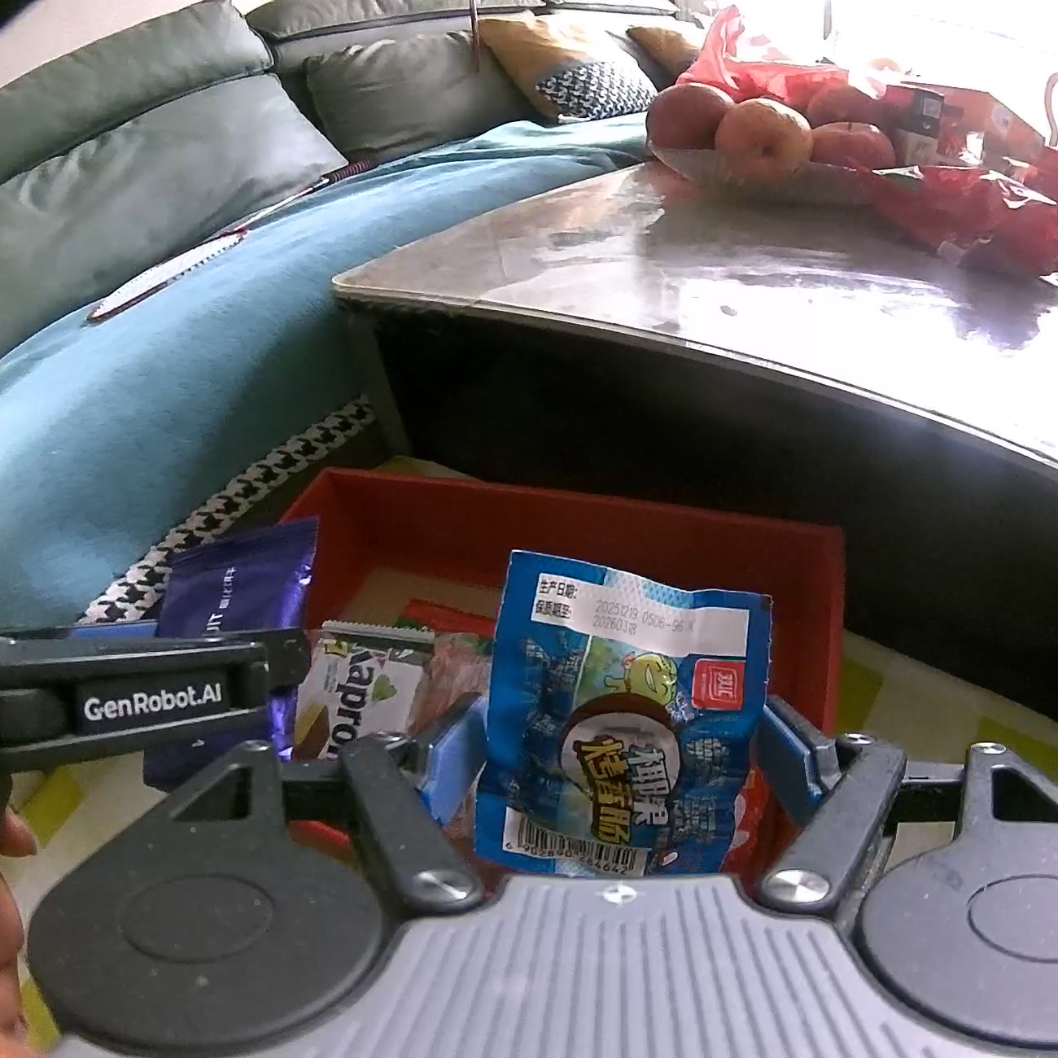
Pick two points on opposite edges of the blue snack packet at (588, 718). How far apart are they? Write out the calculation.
Real span ≈ 5.7 cm
Edges: (487, 707), (751, 738)
Apparent span = √((751 − 487)² + (738 − 707)²) = 266 px
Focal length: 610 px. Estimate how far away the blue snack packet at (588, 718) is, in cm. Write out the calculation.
Distance from the camera = focal length × real span / apparent span = 610 × 5.7 / 266 = 13.1 cm
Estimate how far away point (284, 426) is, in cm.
34.4
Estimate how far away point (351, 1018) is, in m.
0.036
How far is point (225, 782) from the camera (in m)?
0.071
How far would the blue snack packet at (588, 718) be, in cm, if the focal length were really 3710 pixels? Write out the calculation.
Distance from the camera = focal length × real span / apparent span = 3710 × 5.7 / 266 = 79.5 cm
